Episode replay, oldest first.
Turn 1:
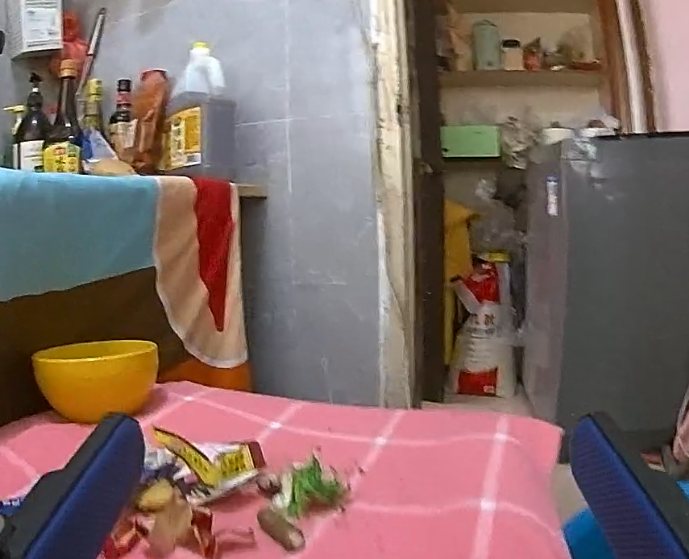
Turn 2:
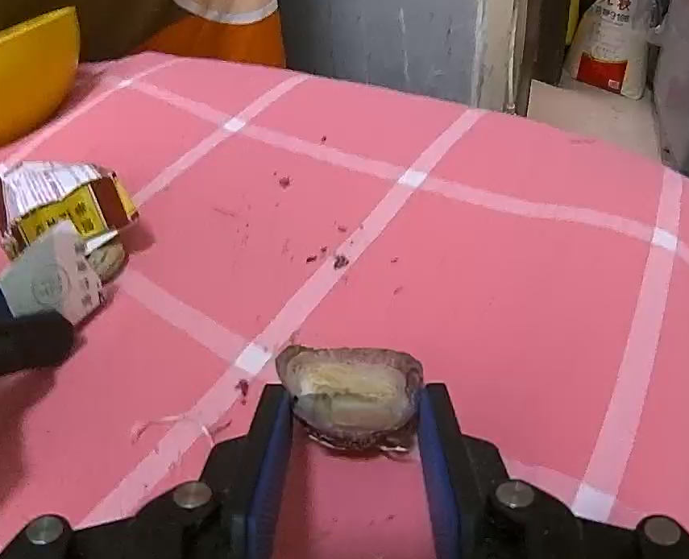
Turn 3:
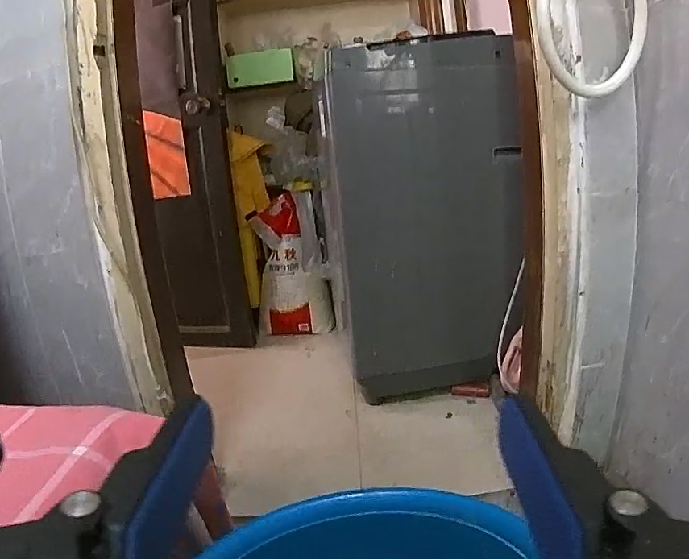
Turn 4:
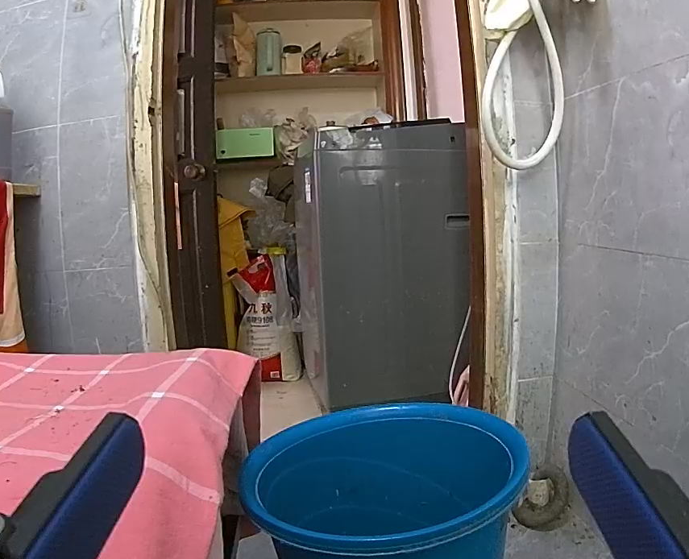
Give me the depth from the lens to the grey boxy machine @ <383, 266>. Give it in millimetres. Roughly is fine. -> about 1330 millimetres
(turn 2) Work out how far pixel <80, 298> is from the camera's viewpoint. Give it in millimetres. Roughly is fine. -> about 160 millimetres
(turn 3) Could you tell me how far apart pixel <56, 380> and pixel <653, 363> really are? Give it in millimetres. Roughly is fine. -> about 1009 millimetres
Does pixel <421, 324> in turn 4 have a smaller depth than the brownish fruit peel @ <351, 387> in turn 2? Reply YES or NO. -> NO
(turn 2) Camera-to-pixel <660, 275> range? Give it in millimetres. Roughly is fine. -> about 139 millimetres
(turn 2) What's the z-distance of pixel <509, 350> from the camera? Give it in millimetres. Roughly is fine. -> about 134 millimetres
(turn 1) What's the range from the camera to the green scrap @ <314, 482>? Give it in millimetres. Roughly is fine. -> about 309 millimetres
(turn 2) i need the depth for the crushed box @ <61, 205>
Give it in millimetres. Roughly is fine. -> about 163 millimetres
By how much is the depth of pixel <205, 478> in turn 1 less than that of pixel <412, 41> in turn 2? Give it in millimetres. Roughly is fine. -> 280 millimetres
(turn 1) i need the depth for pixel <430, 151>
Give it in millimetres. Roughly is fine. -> about 1595 millimetres
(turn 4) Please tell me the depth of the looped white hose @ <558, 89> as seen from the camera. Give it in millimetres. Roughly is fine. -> about 806 millimetres
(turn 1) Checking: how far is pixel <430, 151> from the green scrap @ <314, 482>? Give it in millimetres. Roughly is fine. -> about 1437 millimetres
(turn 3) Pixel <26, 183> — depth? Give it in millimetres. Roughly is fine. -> about 664 millimetres
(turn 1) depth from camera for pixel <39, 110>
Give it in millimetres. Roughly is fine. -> about 789 millimetres
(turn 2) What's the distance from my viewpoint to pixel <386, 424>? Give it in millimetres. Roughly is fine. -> about 110 millimetres
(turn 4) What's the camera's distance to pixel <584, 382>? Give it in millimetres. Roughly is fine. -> about 882 millimetres
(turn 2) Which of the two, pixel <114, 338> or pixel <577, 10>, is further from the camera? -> pixel <577, 10>
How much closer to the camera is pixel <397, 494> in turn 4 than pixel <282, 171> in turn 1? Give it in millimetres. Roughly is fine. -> 315 millimetres
